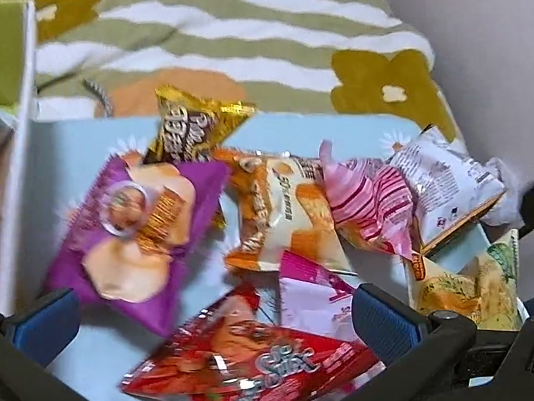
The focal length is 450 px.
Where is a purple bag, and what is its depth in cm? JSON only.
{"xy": [139, 220], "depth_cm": 26.4}
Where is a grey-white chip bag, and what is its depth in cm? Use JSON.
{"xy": [454, 187], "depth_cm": 34.6}
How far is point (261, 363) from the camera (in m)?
0.216
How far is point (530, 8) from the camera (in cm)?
73.1
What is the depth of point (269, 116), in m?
0.453
